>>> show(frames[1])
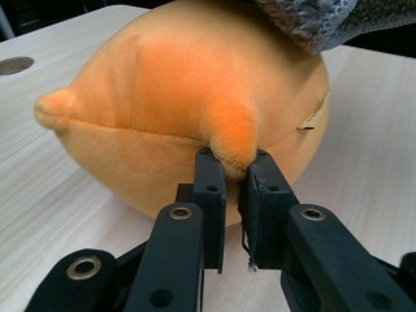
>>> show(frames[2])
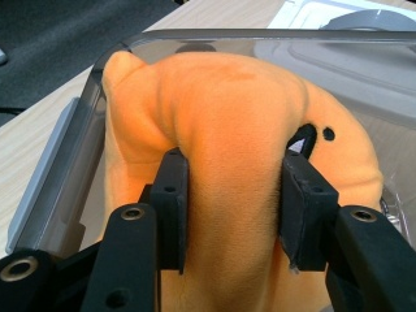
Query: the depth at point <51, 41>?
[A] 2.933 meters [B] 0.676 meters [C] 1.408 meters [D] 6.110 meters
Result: [C]
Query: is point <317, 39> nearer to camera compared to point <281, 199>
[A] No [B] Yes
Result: [A]
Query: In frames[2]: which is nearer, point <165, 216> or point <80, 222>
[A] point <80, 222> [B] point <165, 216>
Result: [B]
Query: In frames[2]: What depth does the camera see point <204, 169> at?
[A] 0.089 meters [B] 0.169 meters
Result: [A]
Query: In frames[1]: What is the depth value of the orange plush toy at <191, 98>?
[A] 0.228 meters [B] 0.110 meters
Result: [B]
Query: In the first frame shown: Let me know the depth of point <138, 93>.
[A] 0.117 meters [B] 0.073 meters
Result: [A]
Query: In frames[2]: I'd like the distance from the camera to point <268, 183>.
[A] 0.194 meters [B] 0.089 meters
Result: [B]
